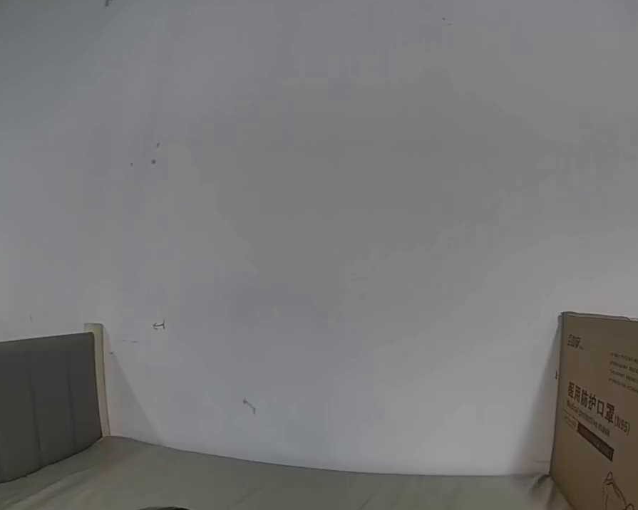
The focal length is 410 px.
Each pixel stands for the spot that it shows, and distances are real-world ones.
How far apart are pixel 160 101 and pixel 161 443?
1.181m

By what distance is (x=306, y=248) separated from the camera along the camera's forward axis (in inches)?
46.92

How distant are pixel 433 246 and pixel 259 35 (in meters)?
0.968

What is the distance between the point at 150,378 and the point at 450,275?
1.036 m

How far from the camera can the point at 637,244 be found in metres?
0.935

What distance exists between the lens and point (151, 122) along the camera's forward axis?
4.603ft

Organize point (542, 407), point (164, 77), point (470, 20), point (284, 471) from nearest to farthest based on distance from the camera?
1. point (542, 407)
2. point (284, 471)
3. point (470, 20)
4. point (164, 77)

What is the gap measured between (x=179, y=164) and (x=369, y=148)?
2.105ft

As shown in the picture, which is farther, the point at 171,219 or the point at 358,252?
the point at 171,219

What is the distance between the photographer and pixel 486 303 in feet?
3.420

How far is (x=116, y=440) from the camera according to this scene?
124.8cm

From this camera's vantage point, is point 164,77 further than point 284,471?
Yes

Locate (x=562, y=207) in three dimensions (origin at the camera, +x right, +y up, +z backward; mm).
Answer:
(685, 155, -1012)

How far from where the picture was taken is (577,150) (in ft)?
3.328

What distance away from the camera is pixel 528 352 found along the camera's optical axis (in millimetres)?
996

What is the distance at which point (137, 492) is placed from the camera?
87.7cm

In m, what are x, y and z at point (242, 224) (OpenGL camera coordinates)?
(-0.237, 0.096, -1.255)

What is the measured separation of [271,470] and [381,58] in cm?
129.0

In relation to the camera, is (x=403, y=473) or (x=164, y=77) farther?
(x=164, y=77)

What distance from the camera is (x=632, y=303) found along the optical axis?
923 mm

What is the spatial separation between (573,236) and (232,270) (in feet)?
3.351

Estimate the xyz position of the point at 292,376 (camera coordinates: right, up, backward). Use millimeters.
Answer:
(-87, -349, -1162)

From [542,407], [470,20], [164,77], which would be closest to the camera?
[542,407]
